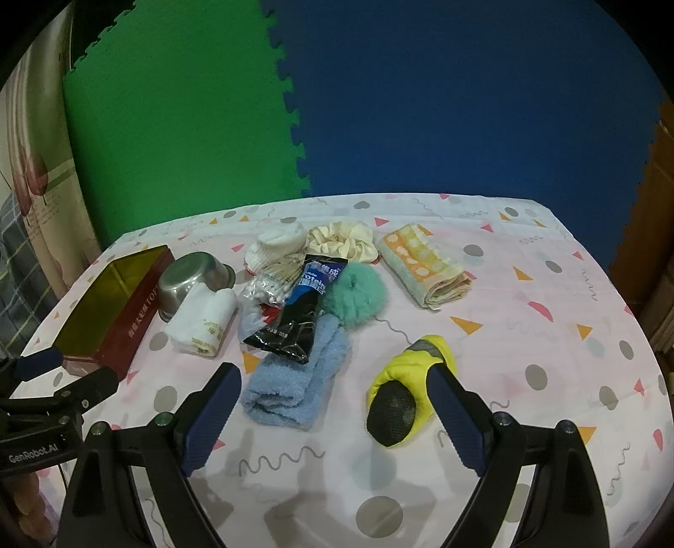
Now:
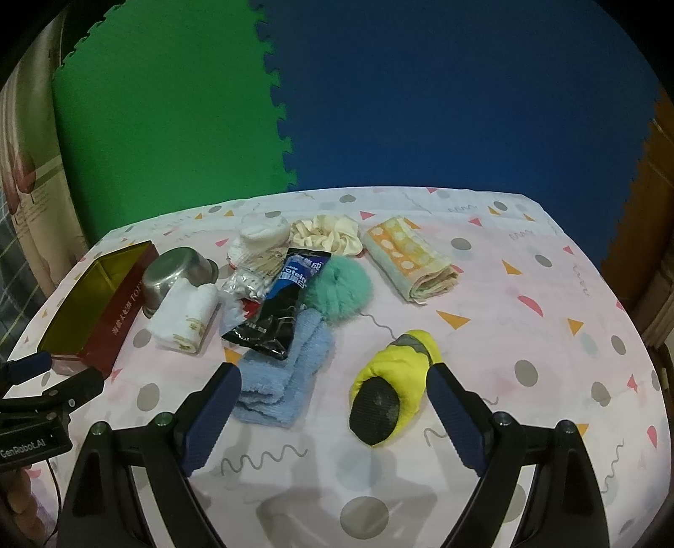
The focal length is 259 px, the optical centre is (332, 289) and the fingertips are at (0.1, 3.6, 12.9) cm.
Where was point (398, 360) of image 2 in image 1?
[413, 363]
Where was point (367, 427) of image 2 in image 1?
[383, 429]
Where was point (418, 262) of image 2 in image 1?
[432, 268]
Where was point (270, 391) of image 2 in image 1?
[291, 394]
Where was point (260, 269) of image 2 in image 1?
[278, 275]
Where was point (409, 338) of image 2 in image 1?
[425, 343]
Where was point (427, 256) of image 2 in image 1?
[440, 263]
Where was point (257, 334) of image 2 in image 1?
[278, 339]
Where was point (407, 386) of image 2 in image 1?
[422, 389]
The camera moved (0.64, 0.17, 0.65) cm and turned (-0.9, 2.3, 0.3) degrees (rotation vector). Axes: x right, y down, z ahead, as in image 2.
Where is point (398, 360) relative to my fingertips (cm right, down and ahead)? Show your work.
Match in image 1: (413, 363)
Lens distortion: small
With the camera's turn undone = (413, 363) rotated by (0.9, -2.3, -0.3) degrees = (402, 357)
Disparity in x = 402 − 398 = 4 px, too small to triangulate
Depth ≈ 17.5 cm
Right of the camera ≈ 4.7 cm
Down from the camera ≈ 5.0 cm
From the fingertips = (right, down, depth) − fingertips = (4.7, 5.0, 17.5) − (0.1, 3.6, 12.9) = (4.6, 1.4, 4.6) cm
Between the fingers? no
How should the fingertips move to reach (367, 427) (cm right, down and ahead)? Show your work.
Match in image 1: (383, 429)
Lens distortion: too large to triangulate
Depth ≈ 16.1 cm
Right of the camera ≈ 2.4 cm
Down from the camera ≈ 9.6 cm
From the fingertips = (right, down, depth) − fingertips = (2.4, 9.6, 16.1) − (0.1, 3.6, 12.9) = (2.3, 6.0, 3.2) cm
Between the fingers? no
